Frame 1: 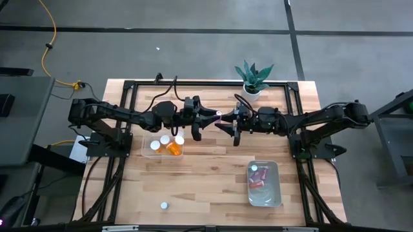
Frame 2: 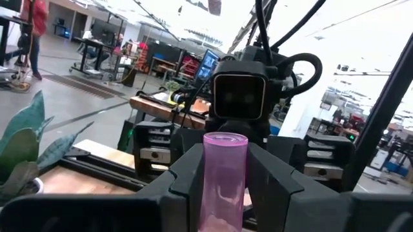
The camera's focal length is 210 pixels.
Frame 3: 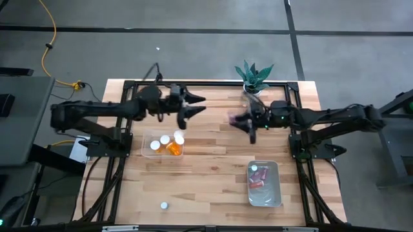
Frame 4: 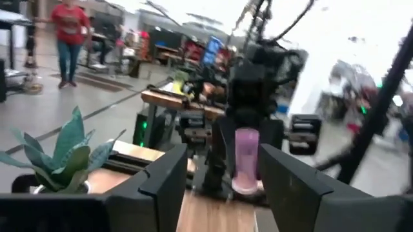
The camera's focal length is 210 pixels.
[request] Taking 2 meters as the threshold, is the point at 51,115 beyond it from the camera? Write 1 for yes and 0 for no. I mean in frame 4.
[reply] 1
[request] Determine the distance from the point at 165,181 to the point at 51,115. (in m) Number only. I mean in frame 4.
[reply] 3.35
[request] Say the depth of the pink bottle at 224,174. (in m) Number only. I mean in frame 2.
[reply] 0.10
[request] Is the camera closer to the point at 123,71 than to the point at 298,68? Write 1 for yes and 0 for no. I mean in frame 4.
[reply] 0
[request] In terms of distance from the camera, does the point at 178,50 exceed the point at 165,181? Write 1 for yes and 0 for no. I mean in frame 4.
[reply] 1
